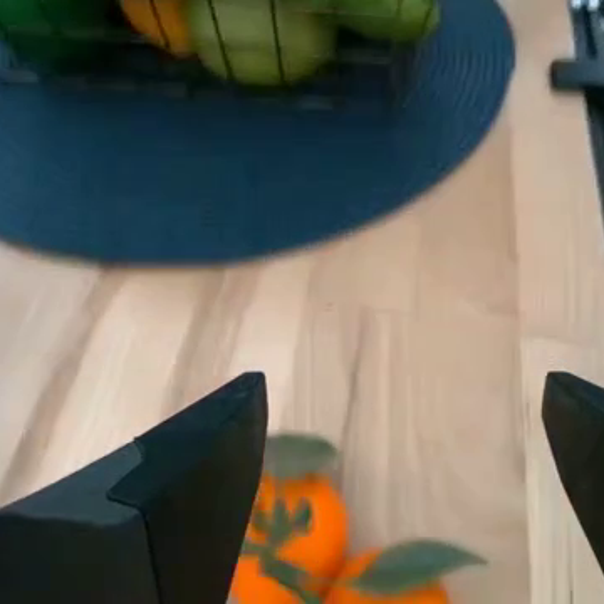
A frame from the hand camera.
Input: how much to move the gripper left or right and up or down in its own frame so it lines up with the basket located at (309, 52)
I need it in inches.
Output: Shift 1.2 inches to the left and 3.3 inches up.
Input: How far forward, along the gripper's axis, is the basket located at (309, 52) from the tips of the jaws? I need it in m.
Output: Estimated 0.206 meters.
